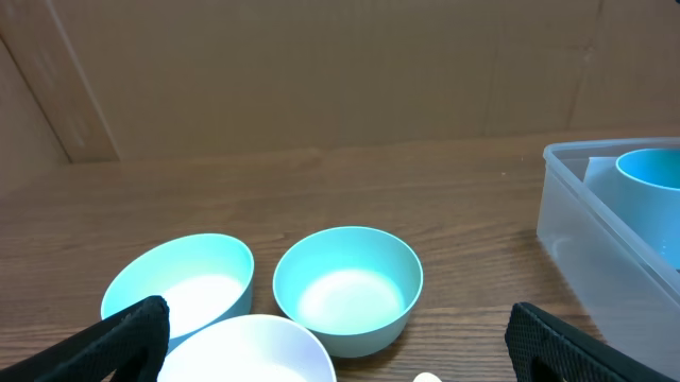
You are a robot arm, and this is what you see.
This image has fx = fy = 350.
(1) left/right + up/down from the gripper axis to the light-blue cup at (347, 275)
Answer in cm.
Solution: right 0.6cm, down 14.6cm
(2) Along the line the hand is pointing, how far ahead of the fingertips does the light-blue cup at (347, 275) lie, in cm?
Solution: 19.2cm
